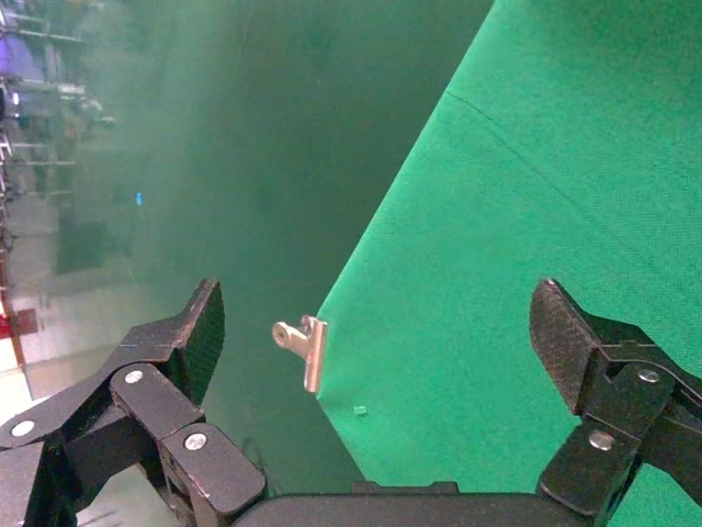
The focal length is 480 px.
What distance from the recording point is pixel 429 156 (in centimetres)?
31.2

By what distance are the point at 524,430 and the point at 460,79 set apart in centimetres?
22.0

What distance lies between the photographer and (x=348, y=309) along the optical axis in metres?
0.402

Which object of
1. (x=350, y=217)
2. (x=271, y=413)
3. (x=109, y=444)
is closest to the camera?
(x=109, y=444)

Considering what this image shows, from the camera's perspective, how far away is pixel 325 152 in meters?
0.427

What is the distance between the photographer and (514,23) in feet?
0.837

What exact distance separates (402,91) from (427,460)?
0.279 m

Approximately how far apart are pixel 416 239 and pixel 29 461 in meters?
0.277

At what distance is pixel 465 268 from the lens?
0.307 metres

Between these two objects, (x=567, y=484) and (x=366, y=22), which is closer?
(x=567, y=484)

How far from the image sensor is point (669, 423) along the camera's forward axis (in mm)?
99

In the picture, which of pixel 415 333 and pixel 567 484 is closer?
pixel 567 484

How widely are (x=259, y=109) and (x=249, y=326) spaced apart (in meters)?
0.260

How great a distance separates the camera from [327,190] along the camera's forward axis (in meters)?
0.433

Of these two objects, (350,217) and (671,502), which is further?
(350,217)

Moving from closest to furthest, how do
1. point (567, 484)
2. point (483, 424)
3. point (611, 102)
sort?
1. point (567, 484)
2. point (611, 102)
3. point (483, 424)

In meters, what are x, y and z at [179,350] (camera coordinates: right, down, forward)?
(-0.042, 0.021, 0.117)

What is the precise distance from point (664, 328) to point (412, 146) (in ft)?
0.645

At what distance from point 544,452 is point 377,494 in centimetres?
25.8

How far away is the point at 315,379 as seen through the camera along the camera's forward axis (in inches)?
17.56

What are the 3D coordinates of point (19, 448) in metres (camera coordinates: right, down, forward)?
(-0.060, 0.033, 0.085)

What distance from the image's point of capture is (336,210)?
1.397 feet

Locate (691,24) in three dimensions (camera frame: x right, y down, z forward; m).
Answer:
(0.142, -0.100, 0.200)
